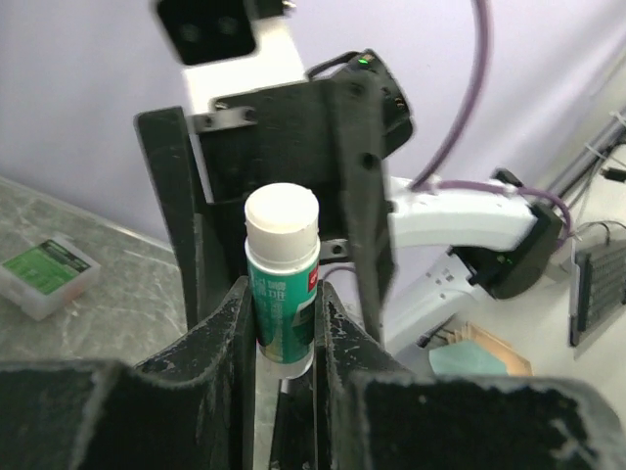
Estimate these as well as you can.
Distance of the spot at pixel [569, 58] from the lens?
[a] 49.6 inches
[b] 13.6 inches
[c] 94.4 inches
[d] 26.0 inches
d

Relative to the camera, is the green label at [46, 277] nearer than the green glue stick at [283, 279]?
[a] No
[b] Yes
a

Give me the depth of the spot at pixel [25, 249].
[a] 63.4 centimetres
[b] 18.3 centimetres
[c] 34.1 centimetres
a

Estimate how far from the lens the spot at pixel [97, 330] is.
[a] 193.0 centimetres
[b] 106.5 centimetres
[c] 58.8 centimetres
c

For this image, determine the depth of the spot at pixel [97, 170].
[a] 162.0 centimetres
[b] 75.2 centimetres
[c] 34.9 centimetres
b

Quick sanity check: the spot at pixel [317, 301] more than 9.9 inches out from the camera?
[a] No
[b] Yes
a

